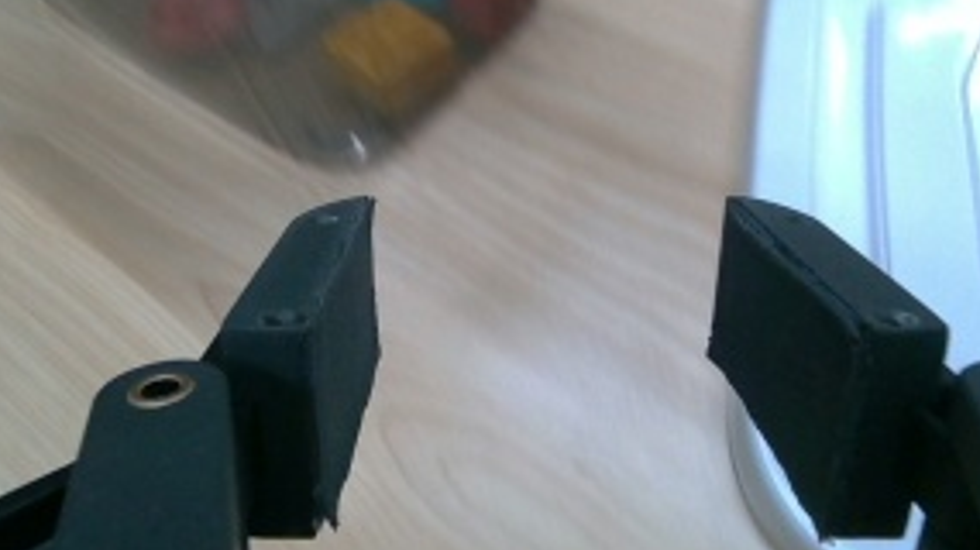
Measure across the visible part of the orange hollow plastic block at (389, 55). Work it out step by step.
True size ≈ 3.2 cm
Edges: (355, 90), (427, 17)
Size in pixels = sqrt((427 - 355)^2 + (90 - 17)^2) = 103 px
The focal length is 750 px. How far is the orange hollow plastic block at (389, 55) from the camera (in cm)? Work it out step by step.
Distance = focal length * true size / size in pixels = 750 * 3.2 / 103 = 23.3 cm
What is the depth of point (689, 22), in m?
0.28
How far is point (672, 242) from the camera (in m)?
0.23
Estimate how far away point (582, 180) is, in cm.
24.3
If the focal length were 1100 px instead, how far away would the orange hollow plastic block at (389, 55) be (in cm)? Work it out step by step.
Distance = focal length * true size / size in pixels = 1100 * 3.2 / 103 = 34.2 cm
